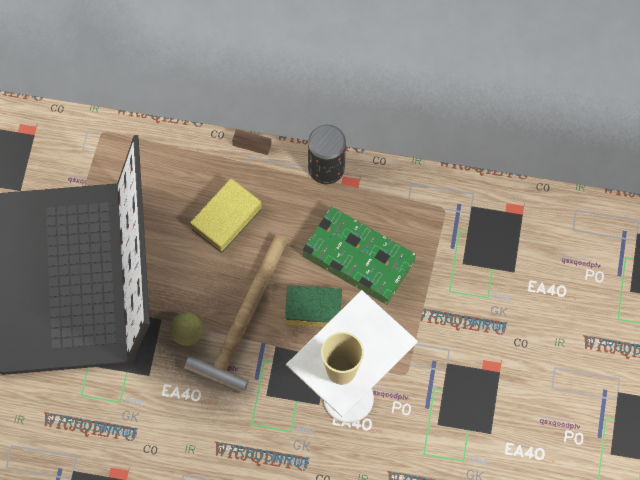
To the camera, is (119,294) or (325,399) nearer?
(325,399)

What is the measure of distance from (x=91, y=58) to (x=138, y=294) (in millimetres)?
1255

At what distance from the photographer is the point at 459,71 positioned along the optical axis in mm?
4135

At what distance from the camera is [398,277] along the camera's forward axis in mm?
3164

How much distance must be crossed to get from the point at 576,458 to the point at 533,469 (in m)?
0.08

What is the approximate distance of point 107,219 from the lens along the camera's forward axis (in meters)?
3.23

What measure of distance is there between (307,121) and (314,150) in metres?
0.94

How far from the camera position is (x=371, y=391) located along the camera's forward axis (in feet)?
10.24

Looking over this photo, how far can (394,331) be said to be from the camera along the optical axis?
9.474 feet

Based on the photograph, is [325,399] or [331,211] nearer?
[325,399]

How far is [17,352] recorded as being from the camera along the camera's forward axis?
3.14 m

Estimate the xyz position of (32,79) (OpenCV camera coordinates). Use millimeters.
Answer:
(-651, -363, 4122)

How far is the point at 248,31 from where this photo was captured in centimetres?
416.8

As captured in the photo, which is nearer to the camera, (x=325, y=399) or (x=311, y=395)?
(x=325, y=399)

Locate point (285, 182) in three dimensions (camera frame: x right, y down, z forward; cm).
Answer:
(-6.2, -10.3, 326.8)

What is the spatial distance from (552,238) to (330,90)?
1.02 metres

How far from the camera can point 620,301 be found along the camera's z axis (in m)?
3.19
